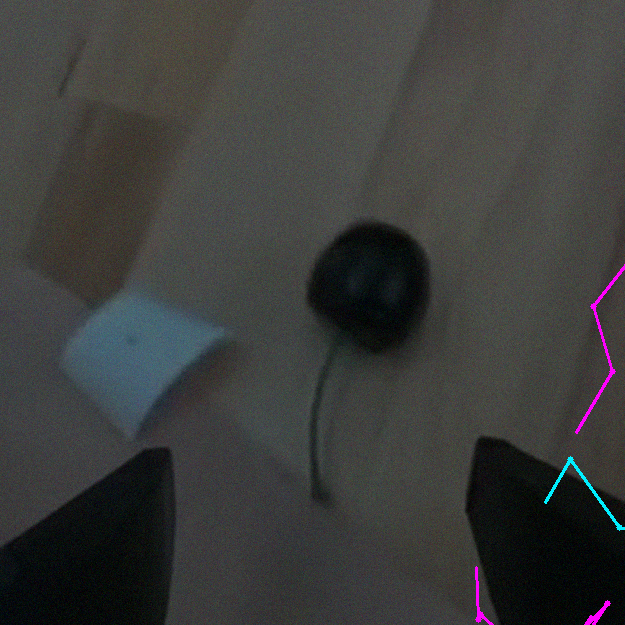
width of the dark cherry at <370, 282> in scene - 2.3 centimetres.
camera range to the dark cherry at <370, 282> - 15.1 centimetres.
